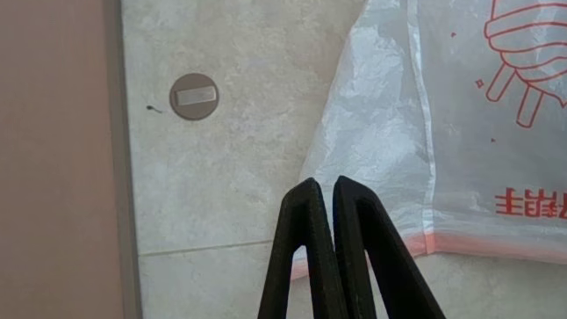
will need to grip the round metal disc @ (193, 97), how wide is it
Close to 5.9 centimetres.
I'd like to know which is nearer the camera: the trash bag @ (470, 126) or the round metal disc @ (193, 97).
The trash bag is the nearer one.
